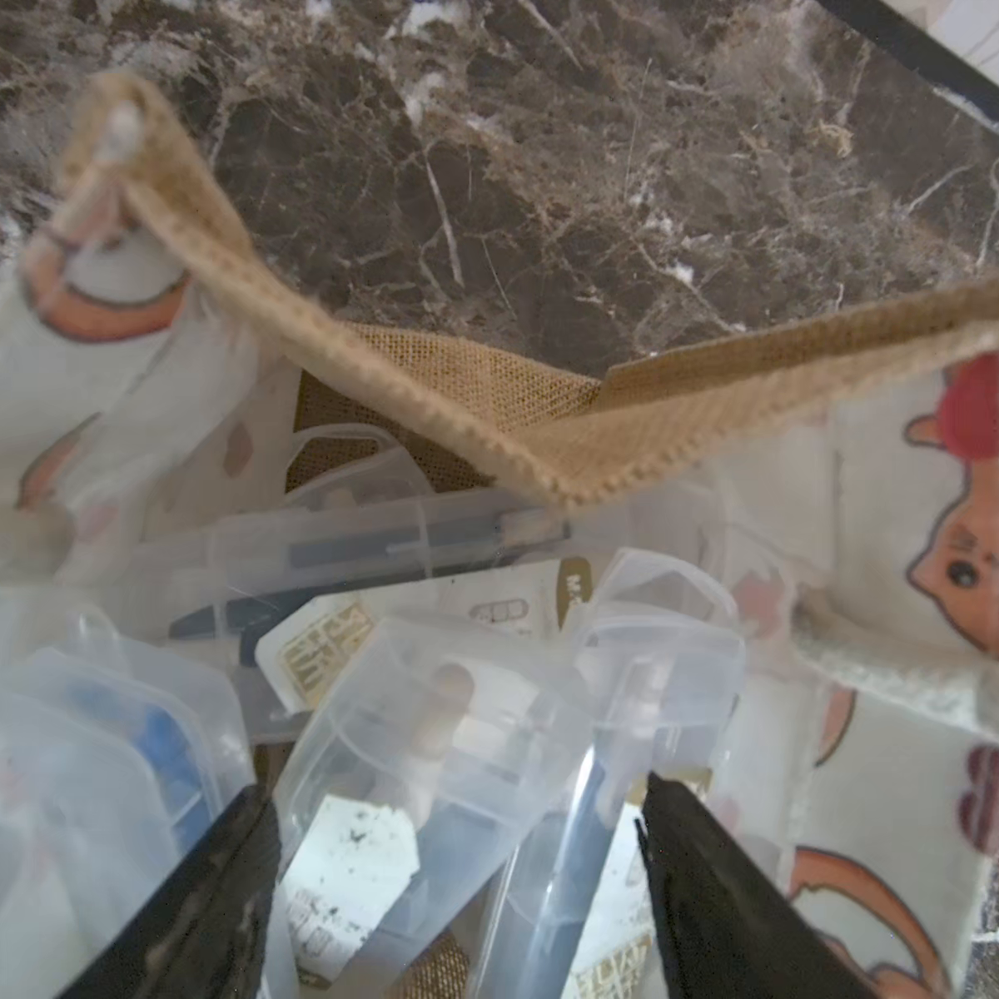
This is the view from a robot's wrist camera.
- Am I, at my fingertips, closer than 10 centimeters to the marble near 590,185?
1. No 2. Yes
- 1
